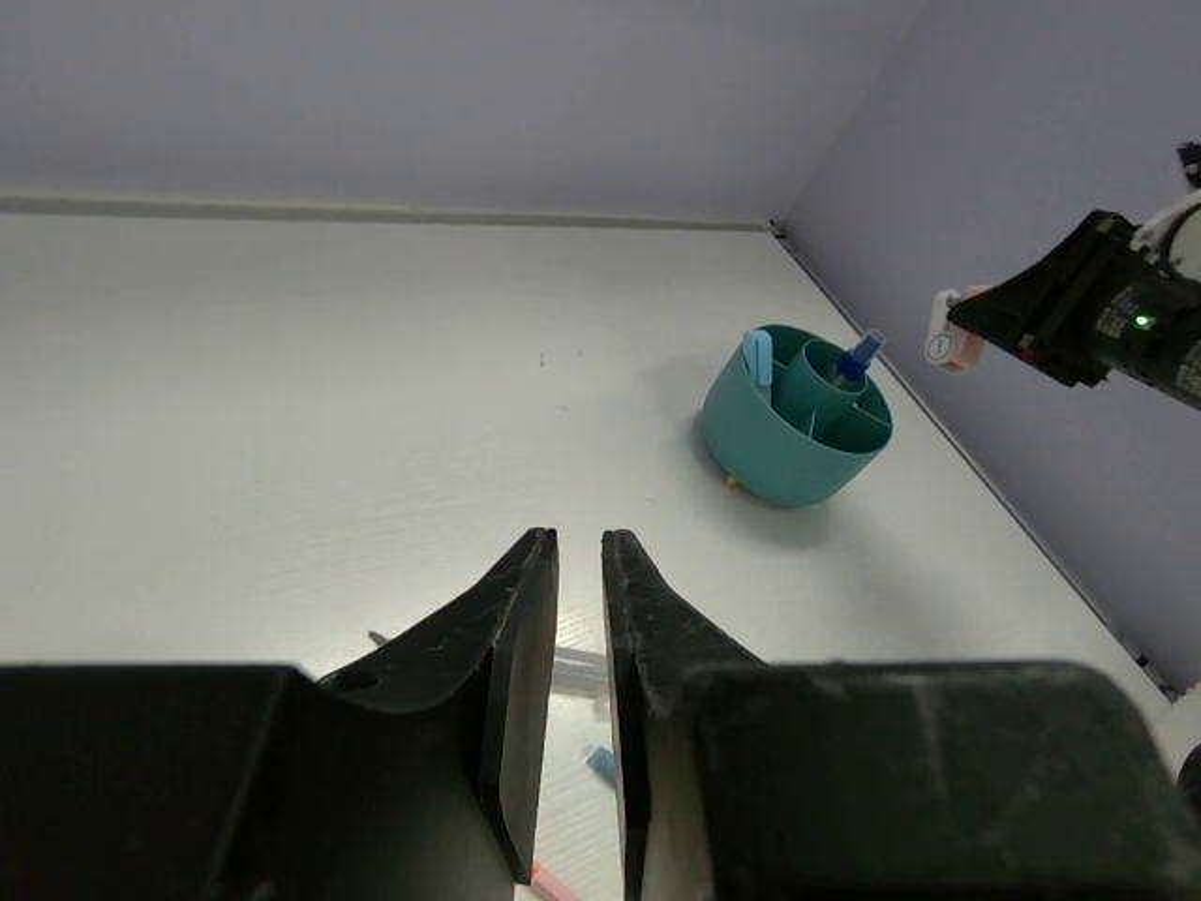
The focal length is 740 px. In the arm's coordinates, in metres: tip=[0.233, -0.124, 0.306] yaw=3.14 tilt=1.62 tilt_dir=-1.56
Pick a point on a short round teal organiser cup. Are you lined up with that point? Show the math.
Short round teal organiser cup: pixel (794, 449)
Where the gripper would land if lowered straight down: (370, 876)
Gap right in the picture ≈ 0.253 m
Gap up in the picture ≈ 0.299 m
Picture right, in the arm's axes = (cos(yaw), sin(yaw)) = (cos(3.14), sin(3.14)) = (-1.000, 0.002)
Picture up, in the arm's axes = (-sin(yaw), cos(yaw)) = (-0.002, -1.000)
Move = gap right × picture right + gap up × picture up = 0.253 × (-1.000, 0.002) + 0.299 × (-0.002, -1.000) = (-0.254, -0.298) m
Goal = tip + move = (0.233, -0.124) + (-0.254, -0.298) = (-0.021, -0.422) m
Length of the move = √((-0.254)² + (-0.298)²) = 0.392 m
Lined up (within 0.02 m)? 0.392 ≥ 0.02, so no
